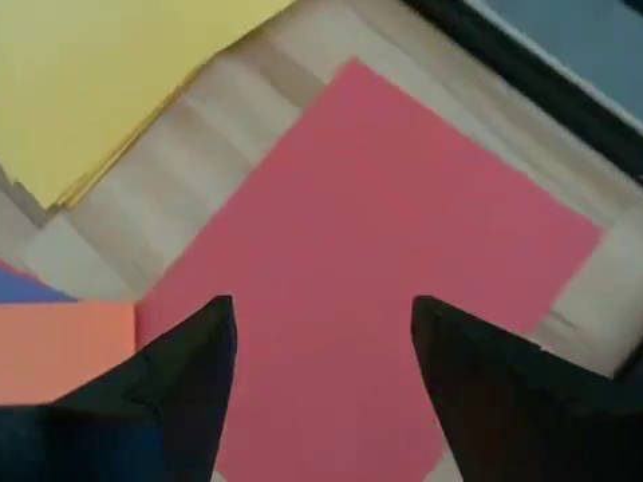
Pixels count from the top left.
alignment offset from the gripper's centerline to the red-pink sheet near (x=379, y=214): 5.6 cm to the right, 3.9 cm down
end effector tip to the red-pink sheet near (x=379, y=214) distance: 22.6 cm
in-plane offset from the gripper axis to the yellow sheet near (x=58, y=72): 20.1 cm to the left, 6.2 cm up
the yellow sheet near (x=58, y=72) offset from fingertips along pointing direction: 28.2 cm
